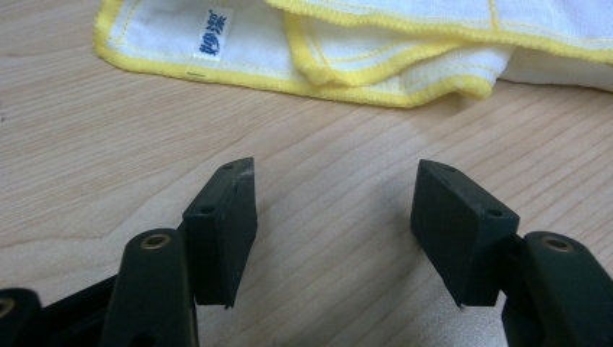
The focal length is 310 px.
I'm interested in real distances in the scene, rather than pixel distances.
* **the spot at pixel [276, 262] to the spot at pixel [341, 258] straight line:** 21 mm
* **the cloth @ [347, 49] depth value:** 133 mm
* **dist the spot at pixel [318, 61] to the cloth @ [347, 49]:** 14 mm
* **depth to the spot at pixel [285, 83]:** 134 mm
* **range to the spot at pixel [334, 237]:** 105 mm
